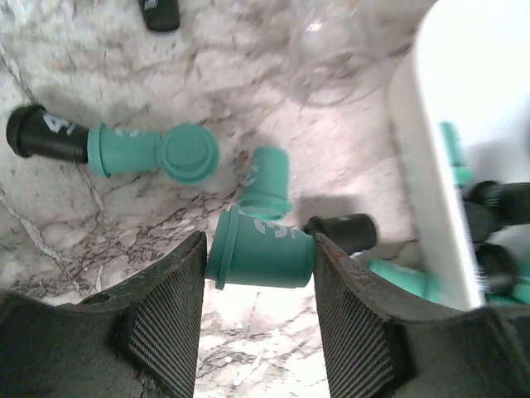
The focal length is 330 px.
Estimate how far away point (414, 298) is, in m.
0.079
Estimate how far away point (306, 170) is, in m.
0.235
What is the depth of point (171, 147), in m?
0.191
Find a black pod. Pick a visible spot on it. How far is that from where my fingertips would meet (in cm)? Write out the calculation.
Where the fingertips would meet: at (251, 239), depth ≈ 15.0 cm
Black pod: at (36, 132), depth ≈ 19.8 cm
Ahead = object depth - fingertip depth = 19.8 - 15.0 = 4.8 cm
Right of the fingertips ≈ -13.5 cm
Down from the fingertips ≈ -6.0 cm
Total distance = √(ahead² + right² + down²) = √(4.8² + (-13.5)² + (-6.0)²) = 15.5 cm
